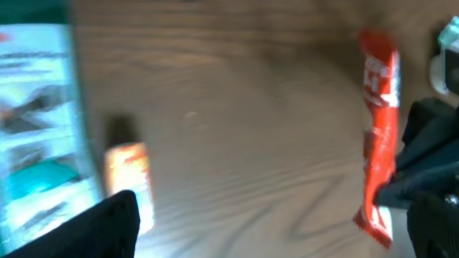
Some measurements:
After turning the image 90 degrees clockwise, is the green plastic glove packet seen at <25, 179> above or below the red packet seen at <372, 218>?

Above

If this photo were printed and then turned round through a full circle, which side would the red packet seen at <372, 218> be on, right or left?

Right

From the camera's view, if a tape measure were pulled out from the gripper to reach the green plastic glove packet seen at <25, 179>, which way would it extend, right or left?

Left

